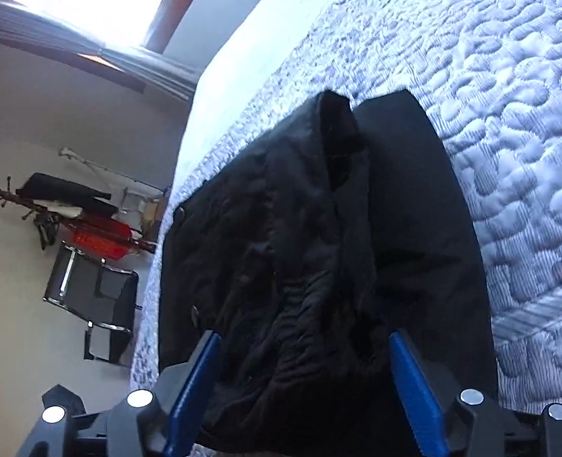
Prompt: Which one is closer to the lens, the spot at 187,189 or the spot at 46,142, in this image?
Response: The nearer one is the spot at 187,189.

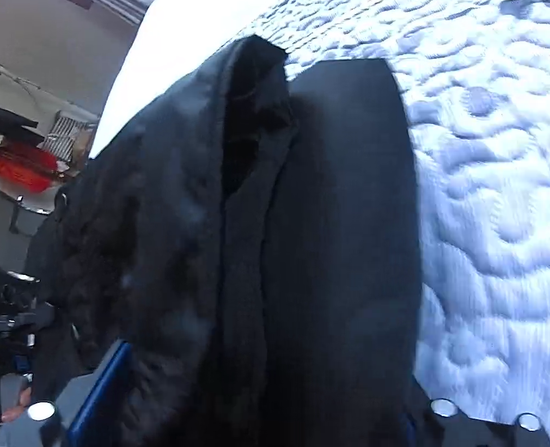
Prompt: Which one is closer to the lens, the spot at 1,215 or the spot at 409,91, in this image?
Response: The nearer one is the spot at 409,91.

